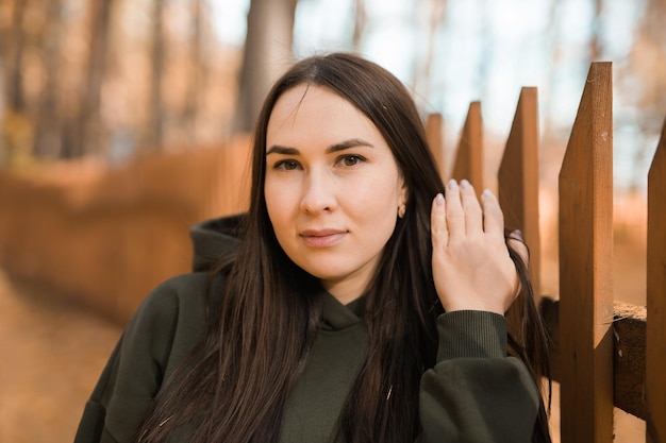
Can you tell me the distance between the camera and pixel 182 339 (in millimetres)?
2188

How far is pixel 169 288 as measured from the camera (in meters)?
2.29

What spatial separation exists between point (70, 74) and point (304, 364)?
83.5 feet

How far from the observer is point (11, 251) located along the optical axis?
1373cm

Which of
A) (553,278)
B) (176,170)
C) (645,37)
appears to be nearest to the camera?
(553,278)

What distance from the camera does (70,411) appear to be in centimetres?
607

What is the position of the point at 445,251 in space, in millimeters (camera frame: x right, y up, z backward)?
(328, -87, -1886)

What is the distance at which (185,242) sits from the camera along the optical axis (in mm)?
5941

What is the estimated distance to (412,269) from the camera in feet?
7.13

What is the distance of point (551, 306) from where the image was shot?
6.52ft

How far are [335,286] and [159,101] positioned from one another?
17842 mm

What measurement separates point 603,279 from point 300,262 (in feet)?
2.88

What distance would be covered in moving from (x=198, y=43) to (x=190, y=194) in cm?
1731

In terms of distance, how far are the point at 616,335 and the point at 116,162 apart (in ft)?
28.4

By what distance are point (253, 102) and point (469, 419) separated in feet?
16.1

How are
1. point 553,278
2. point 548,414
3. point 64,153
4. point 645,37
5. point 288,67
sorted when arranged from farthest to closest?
point 64,153 → point 645,37 → point 553,278 → point 288,67 → point 548,414

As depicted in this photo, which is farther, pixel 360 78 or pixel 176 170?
pixel 176 170

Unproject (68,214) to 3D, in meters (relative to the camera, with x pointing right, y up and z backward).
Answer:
(-4.47, 0.13, -10.93)

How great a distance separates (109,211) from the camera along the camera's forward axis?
9.06m

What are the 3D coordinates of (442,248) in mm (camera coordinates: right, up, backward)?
(320, -78, -1896)

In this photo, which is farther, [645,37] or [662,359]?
[645,37]

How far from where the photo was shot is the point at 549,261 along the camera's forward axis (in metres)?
6.53

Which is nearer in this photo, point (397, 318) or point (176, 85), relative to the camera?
point (397, 318)
